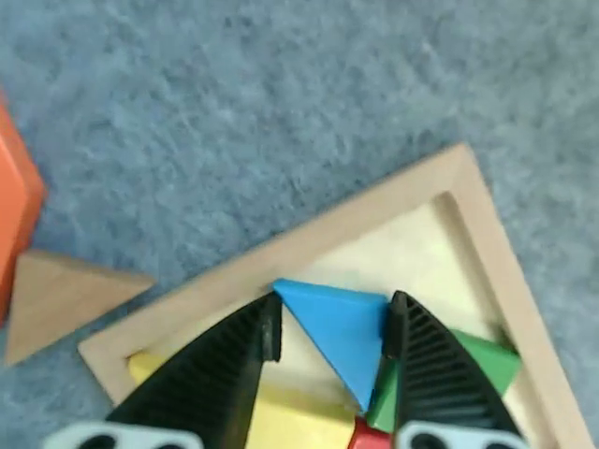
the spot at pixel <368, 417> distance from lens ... 12.9 cm.
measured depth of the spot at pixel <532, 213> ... 12.3 cm.
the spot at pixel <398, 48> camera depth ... 11.2 cm.
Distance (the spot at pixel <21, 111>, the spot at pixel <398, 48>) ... 10.1 cm.
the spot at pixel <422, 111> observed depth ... 11.5 cm.
